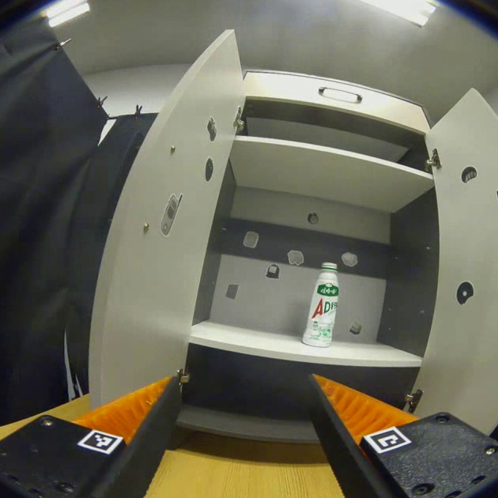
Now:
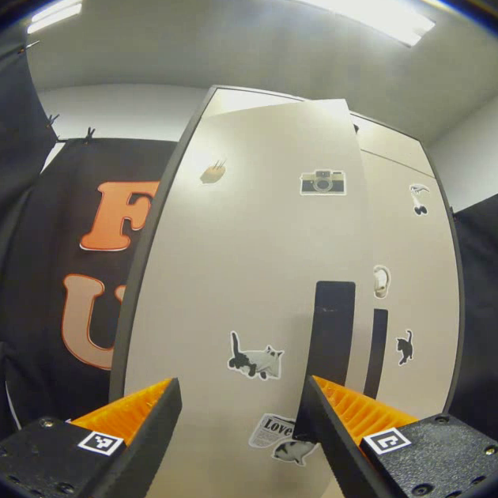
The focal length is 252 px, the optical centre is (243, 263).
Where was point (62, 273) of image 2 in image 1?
hidden
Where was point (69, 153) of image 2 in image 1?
[122, 128]
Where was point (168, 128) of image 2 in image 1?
hidden
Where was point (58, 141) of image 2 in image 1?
[110, 118]
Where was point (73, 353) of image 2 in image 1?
hidden
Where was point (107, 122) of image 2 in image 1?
[154, 100]
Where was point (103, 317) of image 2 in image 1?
hidden
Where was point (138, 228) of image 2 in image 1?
hidden
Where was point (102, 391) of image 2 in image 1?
hidden
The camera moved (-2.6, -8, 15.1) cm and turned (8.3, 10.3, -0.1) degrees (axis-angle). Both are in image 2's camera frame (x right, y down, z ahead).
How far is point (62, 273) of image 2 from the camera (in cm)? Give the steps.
Match in image 1: hidden, so can't triangulate
Depth ~ 67.7 cm
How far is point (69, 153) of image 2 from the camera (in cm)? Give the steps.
Match in image 1: (122, 128)
Lens distortion: too large to triangulate
Depth ~ 79.4 cm
